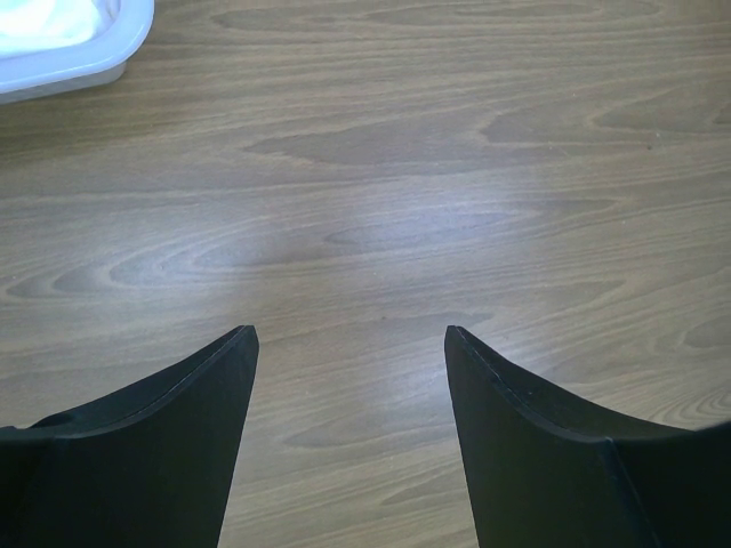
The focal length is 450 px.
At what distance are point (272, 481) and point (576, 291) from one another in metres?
0.297

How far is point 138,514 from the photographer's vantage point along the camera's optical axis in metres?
0.075

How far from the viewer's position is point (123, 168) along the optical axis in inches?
12.13

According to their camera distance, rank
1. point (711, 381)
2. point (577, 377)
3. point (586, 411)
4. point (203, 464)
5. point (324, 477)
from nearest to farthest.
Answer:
1. point (586, 411)
2. point (203, 464)
3. point (324, 477)
4. point (577, 377)
5. point (711, 381)

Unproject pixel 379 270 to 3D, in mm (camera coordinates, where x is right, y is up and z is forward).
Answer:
(9, 7, 351)

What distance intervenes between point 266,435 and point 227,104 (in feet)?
0.807

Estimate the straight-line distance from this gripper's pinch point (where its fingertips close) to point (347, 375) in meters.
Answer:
0.207

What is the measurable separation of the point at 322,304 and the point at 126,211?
153 mm

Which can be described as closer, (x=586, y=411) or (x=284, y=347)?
(x=586, y=411)

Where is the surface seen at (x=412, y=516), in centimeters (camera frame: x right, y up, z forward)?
(3.6, -19.4, 36.4)

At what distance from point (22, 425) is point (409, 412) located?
0.900 ft

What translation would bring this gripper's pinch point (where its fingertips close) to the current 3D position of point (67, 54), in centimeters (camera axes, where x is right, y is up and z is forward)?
(-13.4, 12.4, 5.8)

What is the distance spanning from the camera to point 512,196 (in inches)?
14.74

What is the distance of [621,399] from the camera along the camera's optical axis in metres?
0.405

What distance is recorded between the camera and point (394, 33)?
0.348m

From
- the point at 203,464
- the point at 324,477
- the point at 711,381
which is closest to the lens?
the point at 203,464

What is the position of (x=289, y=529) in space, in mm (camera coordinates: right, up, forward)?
(-61, -192, 341)

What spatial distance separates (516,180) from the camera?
0.375 m

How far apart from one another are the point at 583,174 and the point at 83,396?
430 mm

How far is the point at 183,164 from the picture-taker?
31.6 cm

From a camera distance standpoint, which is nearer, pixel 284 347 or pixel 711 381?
pixel 284 347

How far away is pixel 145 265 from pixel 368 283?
161 millimetres

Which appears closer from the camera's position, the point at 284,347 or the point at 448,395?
the point at 284,347

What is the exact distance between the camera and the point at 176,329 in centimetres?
31.9

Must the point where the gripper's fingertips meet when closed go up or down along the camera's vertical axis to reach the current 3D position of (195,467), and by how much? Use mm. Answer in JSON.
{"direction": "down", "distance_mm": 23}

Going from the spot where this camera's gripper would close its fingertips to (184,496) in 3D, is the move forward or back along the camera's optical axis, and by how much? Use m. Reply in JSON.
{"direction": "back", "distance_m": 0.057}

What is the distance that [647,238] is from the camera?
406 mm
